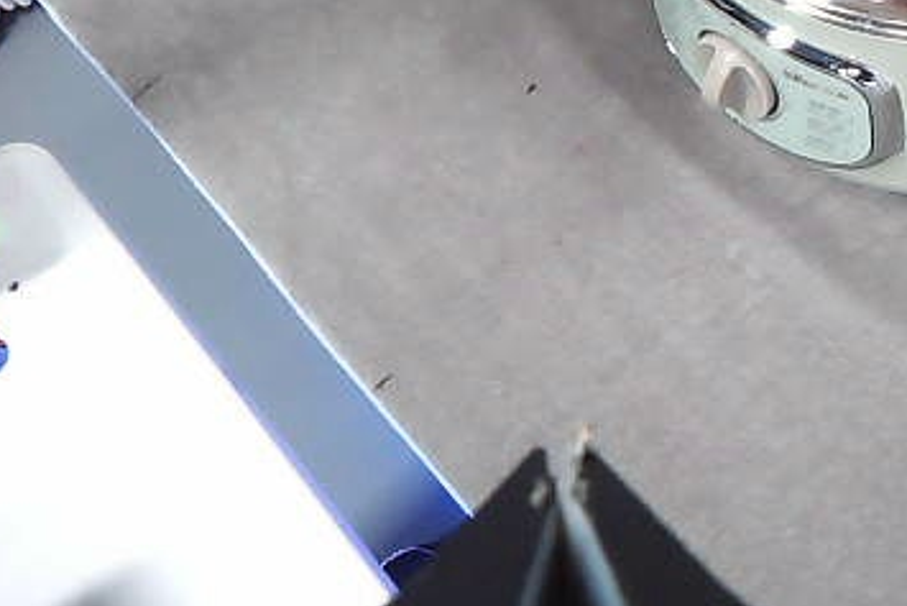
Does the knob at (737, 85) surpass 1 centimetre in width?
yes
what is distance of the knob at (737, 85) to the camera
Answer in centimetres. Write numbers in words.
forty-four centimetres
